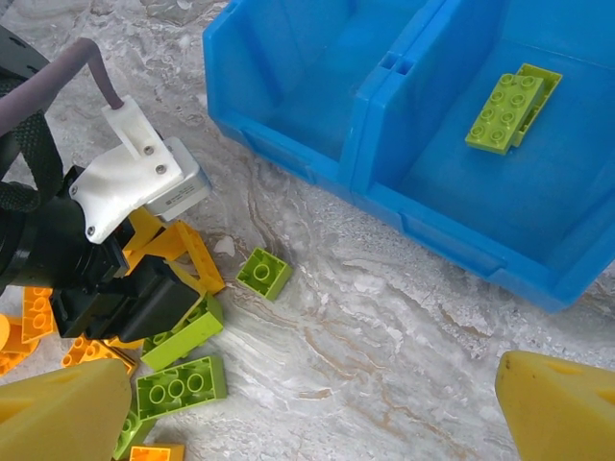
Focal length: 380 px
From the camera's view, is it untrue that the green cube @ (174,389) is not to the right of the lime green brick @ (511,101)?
no
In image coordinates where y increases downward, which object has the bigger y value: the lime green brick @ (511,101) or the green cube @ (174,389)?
the green cube
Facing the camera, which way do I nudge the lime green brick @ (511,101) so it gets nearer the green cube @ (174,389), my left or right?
right
